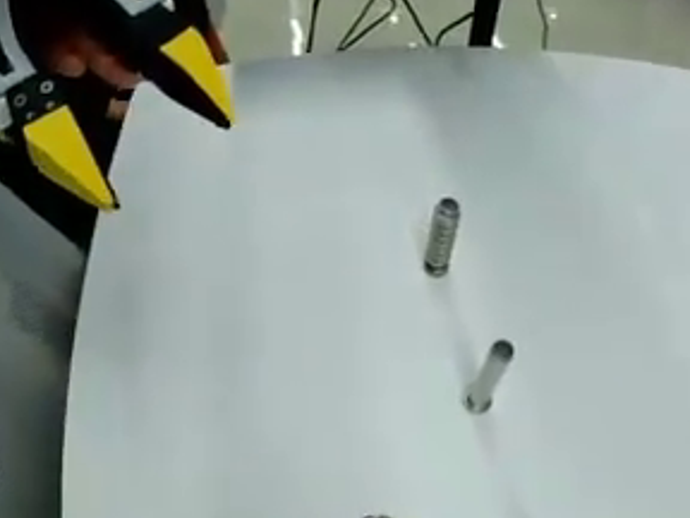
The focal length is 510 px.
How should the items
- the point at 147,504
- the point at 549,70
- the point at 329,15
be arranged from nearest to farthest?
1. the point at 147,504
2. the point at 549,70
3. the point at 329,15

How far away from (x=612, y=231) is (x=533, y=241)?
0.073 metres

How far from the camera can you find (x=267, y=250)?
13.34 inches

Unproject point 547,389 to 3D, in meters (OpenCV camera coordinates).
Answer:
(0.117, 0.073, 0.270)

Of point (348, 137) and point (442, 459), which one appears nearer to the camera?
point (442, 459)

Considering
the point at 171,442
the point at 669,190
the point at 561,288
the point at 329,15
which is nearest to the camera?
the point at 171,442

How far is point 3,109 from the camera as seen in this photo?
0.535ft

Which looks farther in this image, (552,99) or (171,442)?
(552,99)

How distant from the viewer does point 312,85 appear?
476 mm

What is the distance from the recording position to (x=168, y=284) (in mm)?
323

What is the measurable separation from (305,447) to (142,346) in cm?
12.1

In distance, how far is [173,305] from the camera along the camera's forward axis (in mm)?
311

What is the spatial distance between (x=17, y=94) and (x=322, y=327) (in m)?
0.209

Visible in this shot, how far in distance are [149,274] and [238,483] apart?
15.9 centimetres

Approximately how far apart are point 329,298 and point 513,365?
119 mm

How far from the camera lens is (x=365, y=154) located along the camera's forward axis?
1.324 feet

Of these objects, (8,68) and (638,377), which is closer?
(8,68)

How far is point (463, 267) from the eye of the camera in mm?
328

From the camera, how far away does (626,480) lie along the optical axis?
9.10 inches

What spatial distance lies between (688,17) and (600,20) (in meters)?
1.243

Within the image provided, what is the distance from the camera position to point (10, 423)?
0.258 m

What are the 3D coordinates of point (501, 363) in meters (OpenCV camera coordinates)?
(0.073, 0.047, 0.223)

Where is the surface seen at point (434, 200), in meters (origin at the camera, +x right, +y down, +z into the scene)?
(0.066, -0.044, 0.369)
